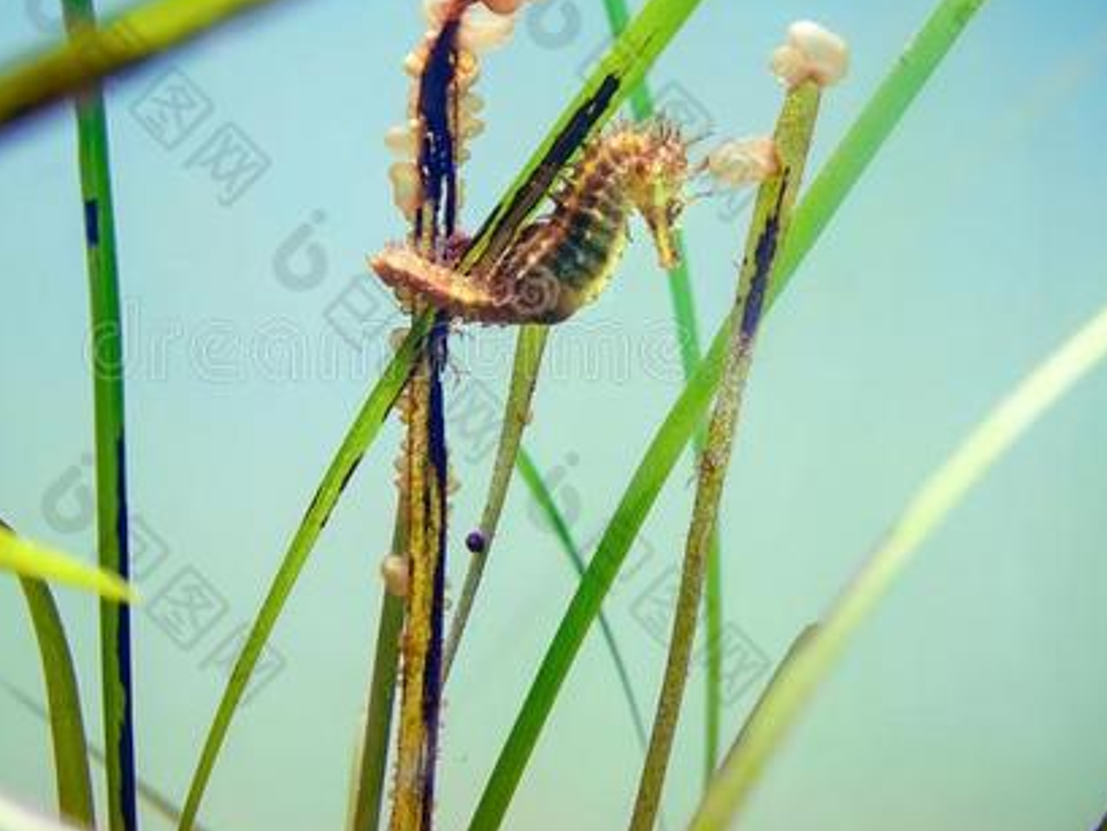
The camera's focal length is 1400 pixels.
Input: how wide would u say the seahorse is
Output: 0.7 inches
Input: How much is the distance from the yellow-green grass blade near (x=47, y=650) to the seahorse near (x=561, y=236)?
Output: 5.0 inches
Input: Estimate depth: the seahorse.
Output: 9.5 inches
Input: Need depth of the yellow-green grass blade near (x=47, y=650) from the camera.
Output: 10.5 inches
